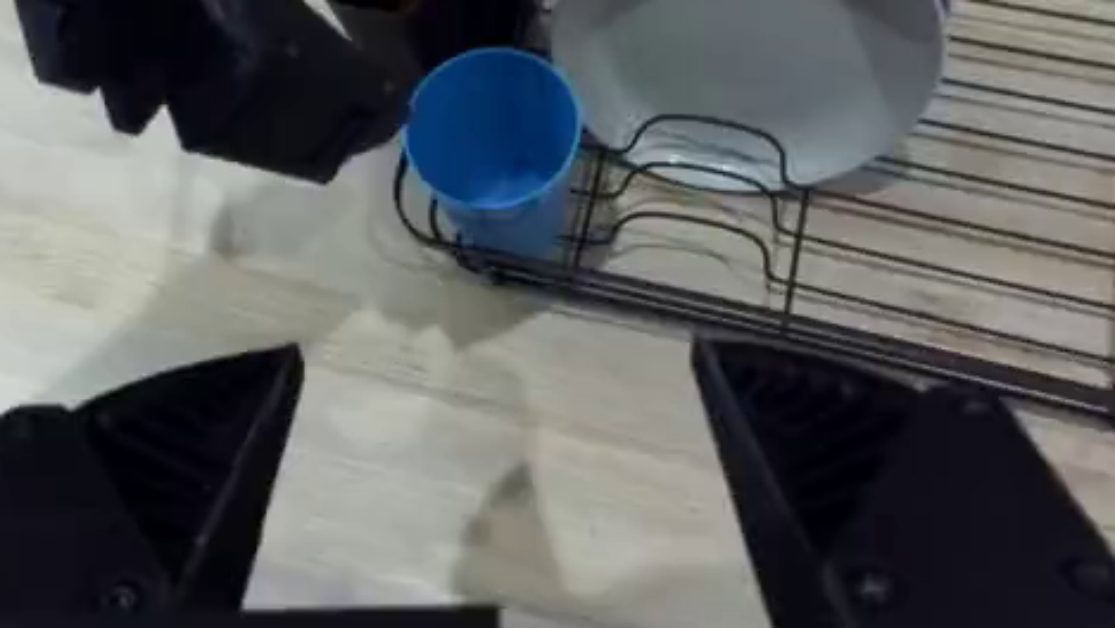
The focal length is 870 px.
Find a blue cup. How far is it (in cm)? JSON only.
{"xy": [493, 124], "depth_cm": 42.7}
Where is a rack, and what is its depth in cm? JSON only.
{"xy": [1006, 246], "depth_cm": 45.4}
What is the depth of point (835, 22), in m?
0.39
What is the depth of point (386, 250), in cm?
48.6
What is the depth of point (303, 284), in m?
0.48
